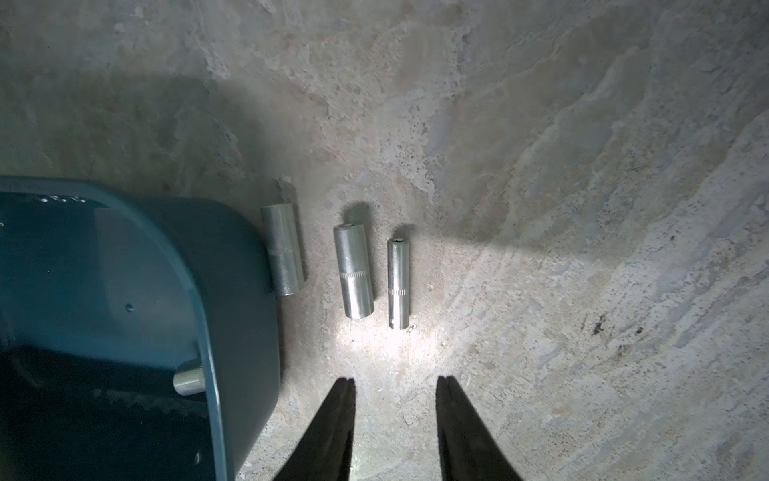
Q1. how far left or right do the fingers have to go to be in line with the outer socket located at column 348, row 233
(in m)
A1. left: 0.021

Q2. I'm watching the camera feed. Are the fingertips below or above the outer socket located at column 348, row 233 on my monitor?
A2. below

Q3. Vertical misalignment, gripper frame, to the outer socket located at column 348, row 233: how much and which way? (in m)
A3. up: 0.029

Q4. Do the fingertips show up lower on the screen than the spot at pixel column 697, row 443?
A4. no

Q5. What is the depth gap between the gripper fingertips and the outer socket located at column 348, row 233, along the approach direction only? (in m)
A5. 0.060

